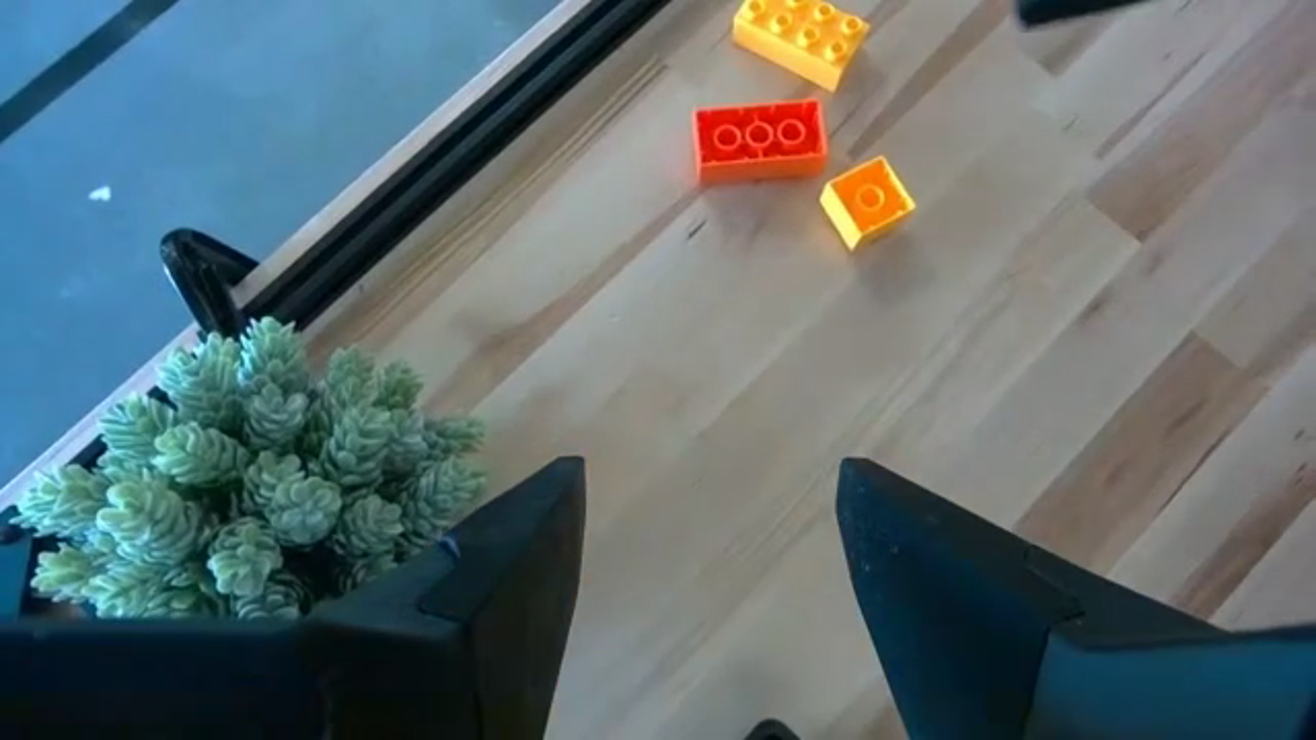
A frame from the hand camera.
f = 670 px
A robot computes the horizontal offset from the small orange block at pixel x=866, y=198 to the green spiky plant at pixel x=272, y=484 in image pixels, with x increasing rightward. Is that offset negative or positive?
negative
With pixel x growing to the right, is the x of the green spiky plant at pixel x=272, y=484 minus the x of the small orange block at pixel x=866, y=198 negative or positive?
negative
